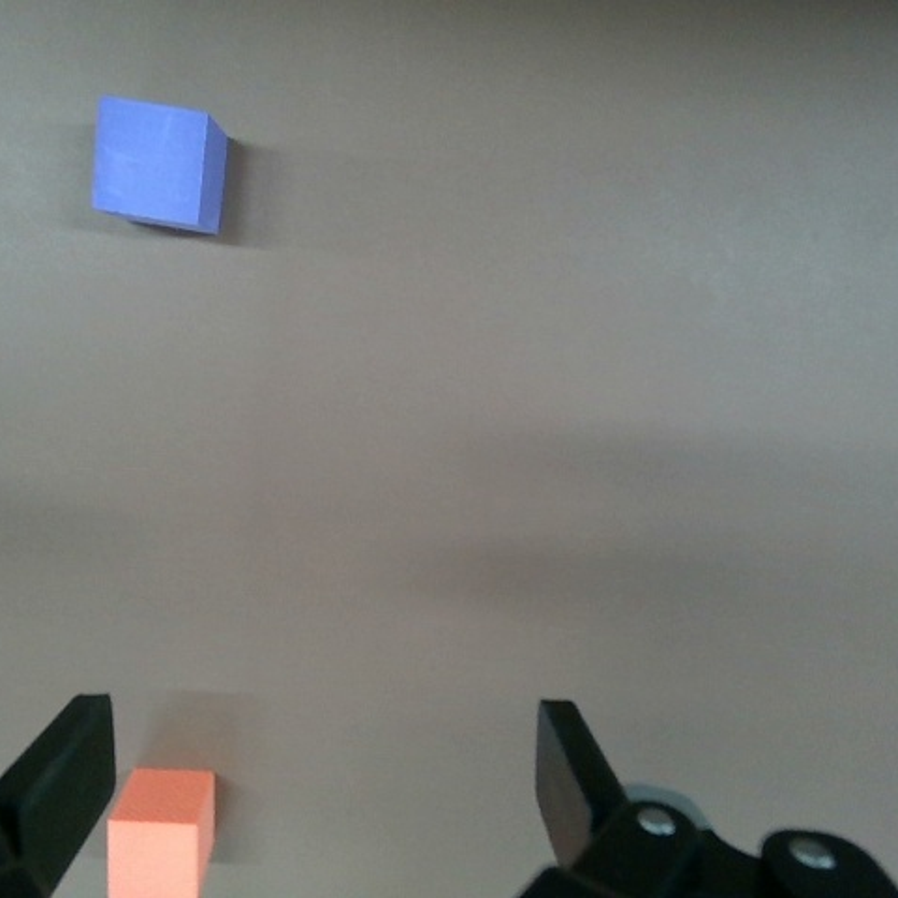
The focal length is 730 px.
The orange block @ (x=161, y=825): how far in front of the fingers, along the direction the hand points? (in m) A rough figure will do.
The approach-axis offset between the TCP and the orange block @ (x=161, y=825) is 0.30 m.

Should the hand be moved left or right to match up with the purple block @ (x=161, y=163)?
With respect to the fingers, the purple block @ (x=161, y=163) is located on the left.

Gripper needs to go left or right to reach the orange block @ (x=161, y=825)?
With the gripper as reference, the orange block @ (x=161, y=825) sits to the left.

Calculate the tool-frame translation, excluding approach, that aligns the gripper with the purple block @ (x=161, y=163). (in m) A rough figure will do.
The alignment correction needed for the purple block @ (x=161, y=163) in the gripper frame is 0.11 m to the left and 0.19 m up.

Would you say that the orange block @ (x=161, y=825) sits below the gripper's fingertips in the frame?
Yes.

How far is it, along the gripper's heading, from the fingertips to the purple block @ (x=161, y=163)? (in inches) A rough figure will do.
For the fingertips to be even with the purple block @ (x=161, y=163), the arm must advance 10 in.

